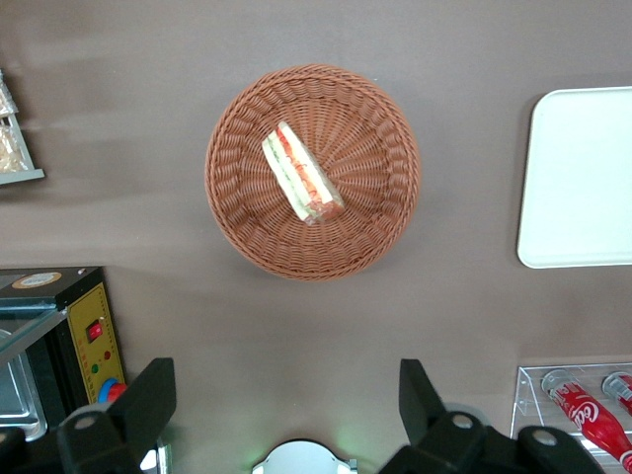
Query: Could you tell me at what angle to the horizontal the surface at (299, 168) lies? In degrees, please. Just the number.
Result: 42
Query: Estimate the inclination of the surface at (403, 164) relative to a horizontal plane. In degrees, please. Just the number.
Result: 62
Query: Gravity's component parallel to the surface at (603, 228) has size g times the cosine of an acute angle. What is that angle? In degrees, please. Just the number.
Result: 90
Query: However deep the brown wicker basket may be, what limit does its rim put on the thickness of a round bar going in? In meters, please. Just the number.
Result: 0.274
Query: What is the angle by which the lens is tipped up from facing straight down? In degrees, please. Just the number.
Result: 16
